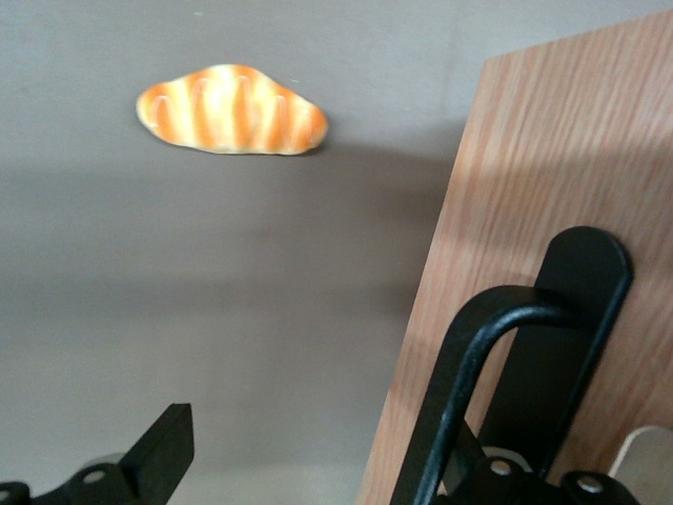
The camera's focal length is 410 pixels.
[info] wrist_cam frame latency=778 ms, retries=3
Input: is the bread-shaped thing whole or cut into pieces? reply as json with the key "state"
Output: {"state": "whole"}
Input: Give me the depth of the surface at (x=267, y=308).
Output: 379 mm
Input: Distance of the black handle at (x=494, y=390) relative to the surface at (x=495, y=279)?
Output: 44 mm
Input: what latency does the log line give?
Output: the log gives a latency of 778 ms.
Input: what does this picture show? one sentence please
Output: it shows a striped orange and cream bread-like object on a grey surface, next to a wood-grain panel with a black handle.
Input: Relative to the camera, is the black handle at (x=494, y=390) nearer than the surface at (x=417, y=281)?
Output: yes
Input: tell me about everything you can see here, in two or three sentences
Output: a bread-shaped item with orange and cream stripes sits on a plain grey surface. to the right there's a light wood-grain panel with a black handle on it. some black gripper parts poke in along the bottom edge.
